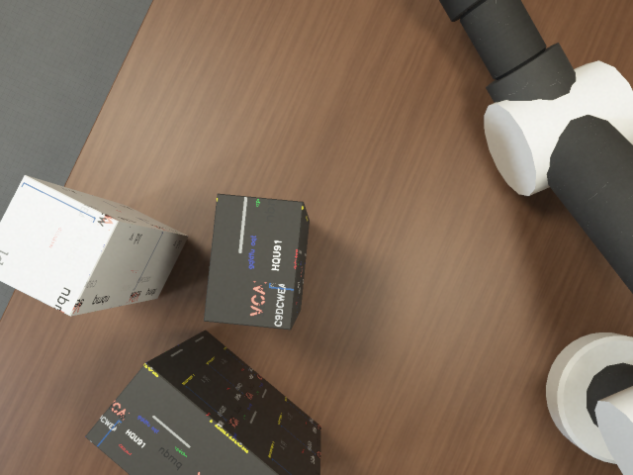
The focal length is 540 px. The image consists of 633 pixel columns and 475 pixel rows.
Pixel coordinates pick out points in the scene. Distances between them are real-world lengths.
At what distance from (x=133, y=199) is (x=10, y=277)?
0.696 feet

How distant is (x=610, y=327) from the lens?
0.562 meters

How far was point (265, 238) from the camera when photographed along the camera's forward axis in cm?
40.0

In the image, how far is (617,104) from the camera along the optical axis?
471mm

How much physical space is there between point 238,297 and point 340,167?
22.7 cm

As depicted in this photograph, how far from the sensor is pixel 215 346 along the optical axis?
1.759ft

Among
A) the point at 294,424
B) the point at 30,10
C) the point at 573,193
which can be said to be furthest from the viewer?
the point at 30,10

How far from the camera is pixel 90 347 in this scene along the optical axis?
569 millimetres

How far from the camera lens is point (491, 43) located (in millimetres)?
489

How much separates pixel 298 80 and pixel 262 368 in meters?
0.306

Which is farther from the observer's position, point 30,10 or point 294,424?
point 30,10

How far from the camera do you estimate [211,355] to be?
0.501 m

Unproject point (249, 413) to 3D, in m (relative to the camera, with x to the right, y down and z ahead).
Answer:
(-0.054, 0.142, 0.439)

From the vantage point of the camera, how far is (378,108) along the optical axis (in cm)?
57.7

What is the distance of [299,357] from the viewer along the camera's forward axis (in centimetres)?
56.5

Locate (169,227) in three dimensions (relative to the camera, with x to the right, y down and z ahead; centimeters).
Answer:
(-15.3, -1.1, 56.7)

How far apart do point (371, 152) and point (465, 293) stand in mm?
177

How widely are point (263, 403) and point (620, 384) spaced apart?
1.041ft

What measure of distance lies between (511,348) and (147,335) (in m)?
0.378

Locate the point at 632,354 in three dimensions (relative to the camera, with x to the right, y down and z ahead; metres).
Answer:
(0.305, 0.113, 0.526)

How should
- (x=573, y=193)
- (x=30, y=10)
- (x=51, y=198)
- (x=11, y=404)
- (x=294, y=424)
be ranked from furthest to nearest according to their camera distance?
(x=30, y=10), (x=11, y=404), (x=294, y=424), (x=573, y=193), (x=51, y=198)

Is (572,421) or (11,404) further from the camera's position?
(11,404)
